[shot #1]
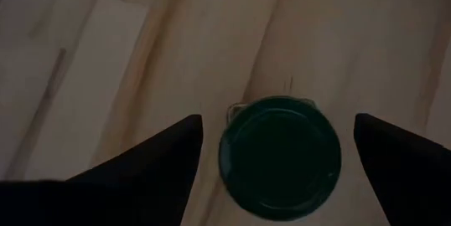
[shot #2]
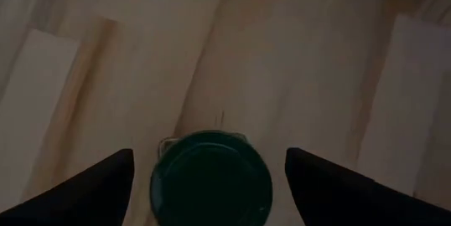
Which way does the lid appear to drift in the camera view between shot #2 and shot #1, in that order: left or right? right
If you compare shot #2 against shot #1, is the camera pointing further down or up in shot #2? up
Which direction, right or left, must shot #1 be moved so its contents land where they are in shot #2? left
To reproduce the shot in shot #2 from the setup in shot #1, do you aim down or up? up
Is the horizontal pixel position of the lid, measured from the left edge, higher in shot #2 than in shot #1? no
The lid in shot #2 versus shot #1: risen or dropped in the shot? dropped
